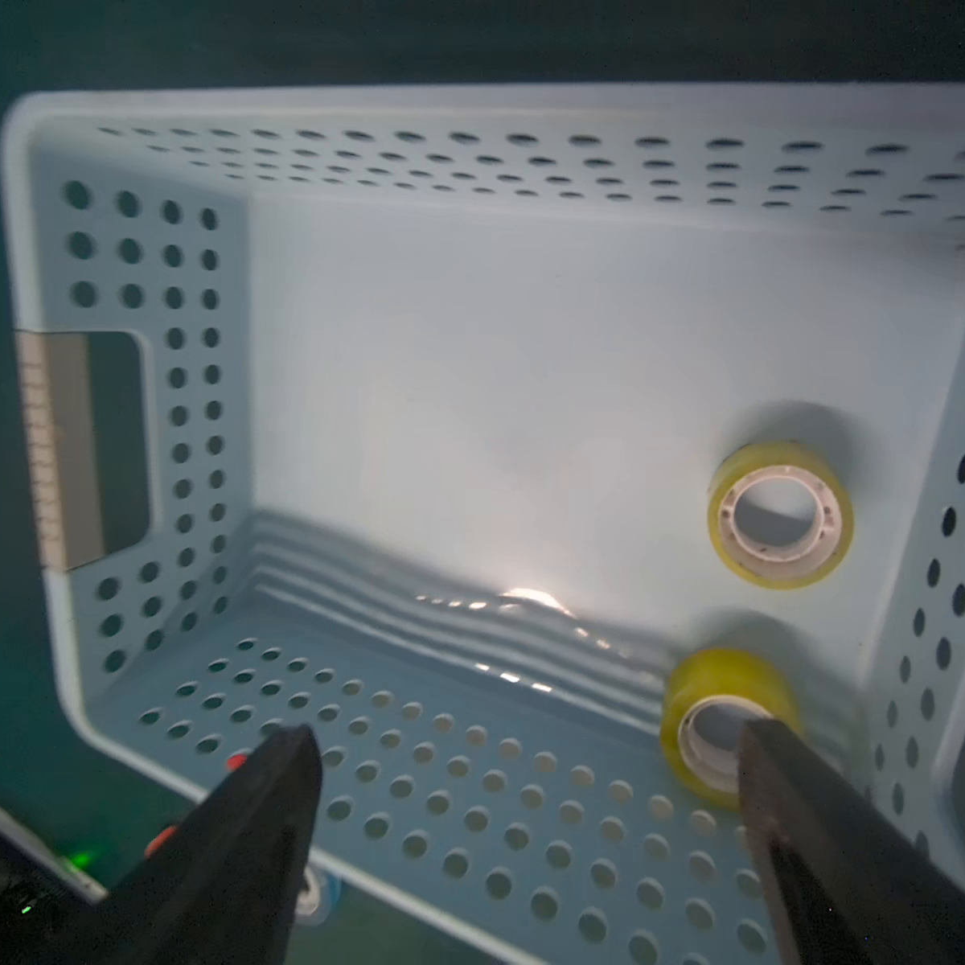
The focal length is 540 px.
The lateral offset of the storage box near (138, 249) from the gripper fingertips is 136 mm left.
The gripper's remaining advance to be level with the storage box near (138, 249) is 141 mm.
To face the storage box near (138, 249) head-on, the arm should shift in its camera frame up.
